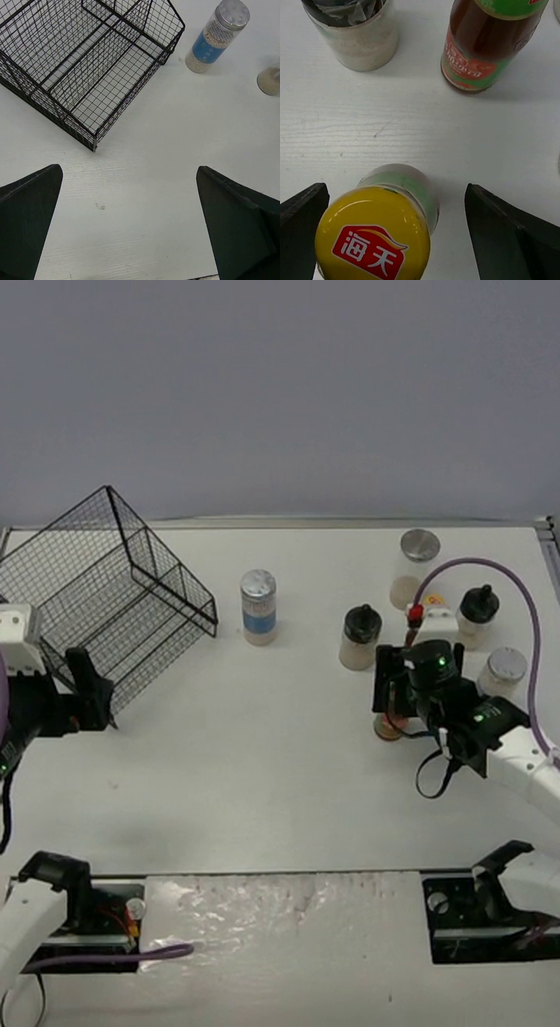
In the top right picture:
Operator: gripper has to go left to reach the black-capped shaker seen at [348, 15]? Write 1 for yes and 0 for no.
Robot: 1
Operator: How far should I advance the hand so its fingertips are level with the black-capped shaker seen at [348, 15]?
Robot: about 9.7 centimetres
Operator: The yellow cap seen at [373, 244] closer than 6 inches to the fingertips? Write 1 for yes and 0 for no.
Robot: 1
